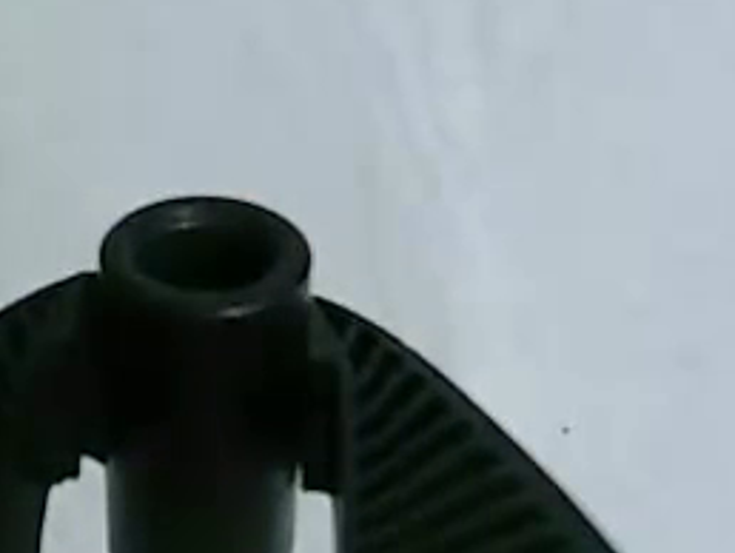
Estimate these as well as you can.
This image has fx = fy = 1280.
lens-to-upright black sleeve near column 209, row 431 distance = 12.5 centimetres
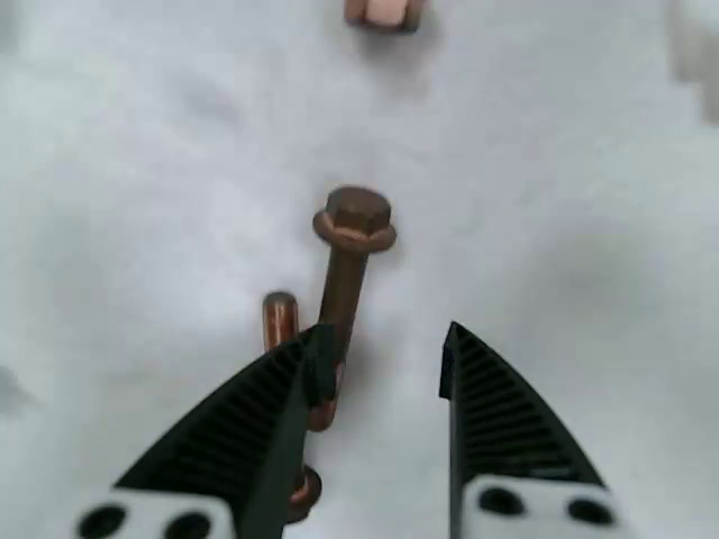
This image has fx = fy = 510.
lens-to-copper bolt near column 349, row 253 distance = 13.0 centimetres
